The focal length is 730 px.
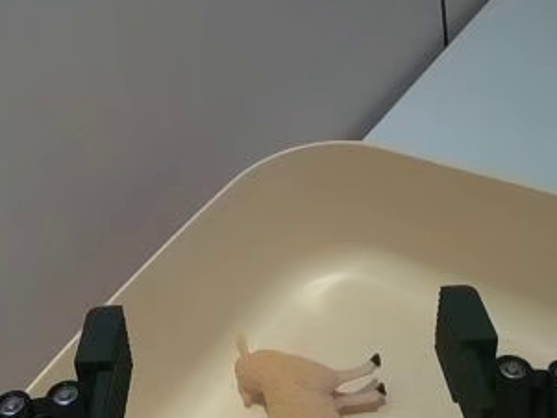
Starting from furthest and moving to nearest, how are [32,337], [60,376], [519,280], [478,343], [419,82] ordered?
[419,82] > [519,280] > [32,337] > [60,376] > [478,343]

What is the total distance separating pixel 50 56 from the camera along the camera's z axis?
0.873ft

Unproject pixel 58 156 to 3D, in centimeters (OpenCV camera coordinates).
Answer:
(-8.7, -2.1, 28.4)

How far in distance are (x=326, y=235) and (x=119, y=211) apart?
0.109 meters

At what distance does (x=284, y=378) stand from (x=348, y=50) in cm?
21.0

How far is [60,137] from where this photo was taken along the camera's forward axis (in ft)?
0.924

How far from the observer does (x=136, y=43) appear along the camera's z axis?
0.298 meters

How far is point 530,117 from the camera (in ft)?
1.495

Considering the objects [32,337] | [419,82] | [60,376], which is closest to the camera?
[60,376]

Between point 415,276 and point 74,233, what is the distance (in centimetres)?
16.6

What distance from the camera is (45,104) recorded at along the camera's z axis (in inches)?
10.66

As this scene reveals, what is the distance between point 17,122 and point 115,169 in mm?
56

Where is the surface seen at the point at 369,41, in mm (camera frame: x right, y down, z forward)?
(56, -103, 448)

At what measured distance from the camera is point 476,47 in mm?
516

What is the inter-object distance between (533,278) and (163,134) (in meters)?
0.176

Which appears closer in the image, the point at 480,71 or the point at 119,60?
the point at 119,60

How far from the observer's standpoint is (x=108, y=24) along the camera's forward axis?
0.283 metres

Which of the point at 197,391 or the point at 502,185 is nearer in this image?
the point at 502,185

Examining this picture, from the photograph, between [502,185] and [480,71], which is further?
[480,71]

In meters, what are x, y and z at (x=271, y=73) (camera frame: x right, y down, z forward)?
(-0.004, -0.071, 0.380)

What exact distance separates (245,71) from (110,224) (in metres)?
0.104

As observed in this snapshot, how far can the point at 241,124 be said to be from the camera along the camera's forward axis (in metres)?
0.374

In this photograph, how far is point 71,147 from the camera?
288 mm
